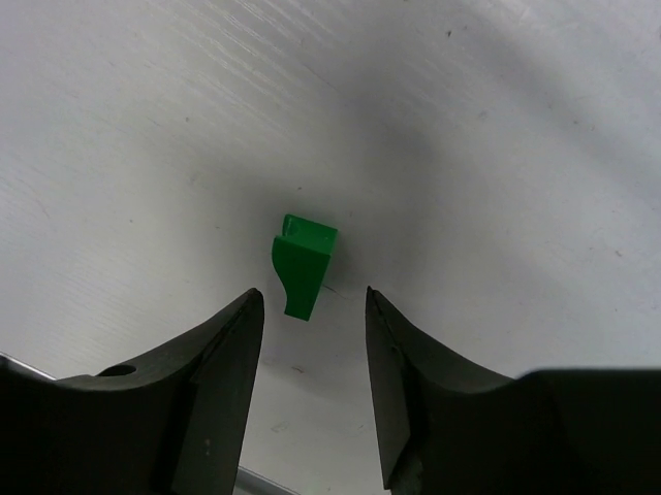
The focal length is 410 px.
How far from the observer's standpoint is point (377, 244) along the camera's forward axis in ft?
0.47

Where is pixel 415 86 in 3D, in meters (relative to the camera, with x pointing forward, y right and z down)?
(0.111, 0.023, -0.046)

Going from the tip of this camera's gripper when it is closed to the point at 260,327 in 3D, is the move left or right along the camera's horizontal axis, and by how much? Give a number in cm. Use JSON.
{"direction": "left", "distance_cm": 1.8}

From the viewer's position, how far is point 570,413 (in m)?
0.03

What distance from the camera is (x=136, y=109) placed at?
127mm

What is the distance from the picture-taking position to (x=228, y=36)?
0.11m

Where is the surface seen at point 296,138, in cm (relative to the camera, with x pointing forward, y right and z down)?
(12.5, -1.0, -3.6)

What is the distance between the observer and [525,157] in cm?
11.8

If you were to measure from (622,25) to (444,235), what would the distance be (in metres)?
0.07

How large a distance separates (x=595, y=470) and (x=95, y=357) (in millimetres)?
231

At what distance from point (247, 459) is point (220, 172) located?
188 mm

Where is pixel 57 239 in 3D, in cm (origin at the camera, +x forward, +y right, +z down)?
(16.4, -11.2, -0.6)

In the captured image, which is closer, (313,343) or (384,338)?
(384,338)

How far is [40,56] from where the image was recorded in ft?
0.40

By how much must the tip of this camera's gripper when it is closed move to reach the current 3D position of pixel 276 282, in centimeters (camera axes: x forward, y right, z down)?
(1.0, -1.5, -0.5)

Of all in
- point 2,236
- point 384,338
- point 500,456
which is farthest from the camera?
point 2,236

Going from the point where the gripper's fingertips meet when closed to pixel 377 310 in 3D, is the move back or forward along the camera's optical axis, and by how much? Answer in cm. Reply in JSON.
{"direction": "back", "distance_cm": 2.9}

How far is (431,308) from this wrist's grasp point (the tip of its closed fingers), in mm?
46

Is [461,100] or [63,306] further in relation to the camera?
[63,306]

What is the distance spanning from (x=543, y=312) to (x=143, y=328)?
172mm

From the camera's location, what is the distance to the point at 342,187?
0.13 m

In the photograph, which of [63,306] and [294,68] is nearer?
[294,68]

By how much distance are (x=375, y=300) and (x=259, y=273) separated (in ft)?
0.17

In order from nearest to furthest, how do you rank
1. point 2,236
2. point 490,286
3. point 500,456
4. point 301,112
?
point 500,456 → point 301,112 → point 490,286 → point 2,236

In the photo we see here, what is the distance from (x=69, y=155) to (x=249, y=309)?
3.39 inches

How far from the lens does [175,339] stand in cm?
9.6

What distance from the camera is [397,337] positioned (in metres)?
0.10
